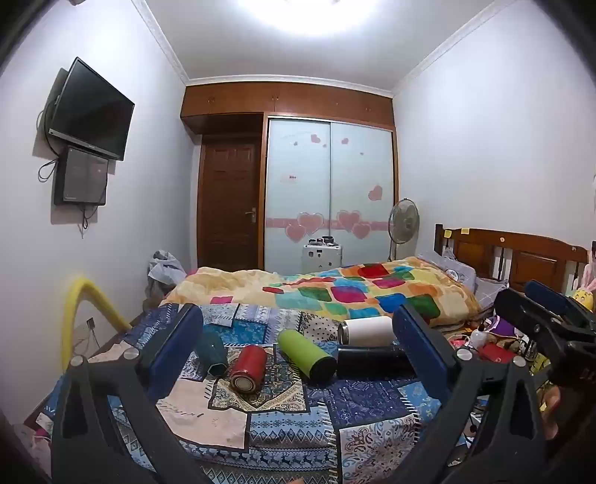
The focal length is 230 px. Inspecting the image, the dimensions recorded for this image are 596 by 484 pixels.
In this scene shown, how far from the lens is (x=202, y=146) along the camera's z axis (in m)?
2.816

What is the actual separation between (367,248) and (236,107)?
7.212ft

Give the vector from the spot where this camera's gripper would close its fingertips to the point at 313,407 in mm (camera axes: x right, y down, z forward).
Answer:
(25, 260, 193)

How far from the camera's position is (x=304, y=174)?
7.870 feet

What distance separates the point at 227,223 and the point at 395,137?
242.1cm

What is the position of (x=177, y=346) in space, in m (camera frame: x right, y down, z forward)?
(-0.053, 0.046, 0.081)

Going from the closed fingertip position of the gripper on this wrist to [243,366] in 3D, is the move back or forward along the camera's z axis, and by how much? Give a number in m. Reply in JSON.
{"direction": "forward", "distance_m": 0.242}

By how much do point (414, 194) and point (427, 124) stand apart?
2.482ft

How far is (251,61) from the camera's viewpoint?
184.9 centimetres

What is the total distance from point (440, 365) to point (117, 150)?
1.704 m

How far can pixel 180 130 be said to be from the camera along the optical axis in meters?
2.230

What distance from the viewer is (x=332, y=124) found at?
7.758 feet

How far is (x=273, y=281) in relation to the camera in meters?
1.247

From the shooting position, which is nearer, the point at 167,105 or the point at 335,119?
the point at 167,105

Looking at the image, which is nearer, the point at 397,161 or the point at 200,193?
the point at 397,161

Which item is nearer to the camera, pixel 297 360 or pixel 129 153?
pixel 297 360

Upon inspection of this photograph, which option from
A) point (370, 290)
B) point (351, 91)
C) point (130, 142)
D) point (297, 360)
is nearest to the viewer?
point (297, 360)

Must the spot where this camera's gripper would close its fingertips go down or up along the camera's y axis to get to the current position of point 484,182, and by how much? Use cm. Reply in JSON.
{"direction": "up", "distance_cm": 43.2}

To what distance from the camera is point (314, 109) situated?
2.304m

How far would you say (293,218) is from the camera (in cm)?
242.7

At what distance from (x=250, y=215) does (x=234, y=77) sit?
1.799 m

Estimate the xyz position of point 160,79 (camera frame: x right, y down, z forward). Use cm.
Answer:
(-131.6, -152.5, 146.4)

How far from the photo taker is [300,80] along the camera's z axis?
7.308ft

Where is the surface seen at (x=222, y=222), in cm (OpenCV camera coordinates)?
(-102.0, -23.7, 293.5)

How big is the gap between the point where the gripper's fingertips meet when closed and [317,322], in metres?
0.712

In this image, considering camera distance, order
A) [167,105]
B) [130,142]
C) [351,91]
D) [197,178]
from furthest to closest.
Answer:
[197,178] → [351,91] → [167,105] → [130,142]

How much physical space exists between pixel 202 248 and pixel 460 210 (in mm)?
3005
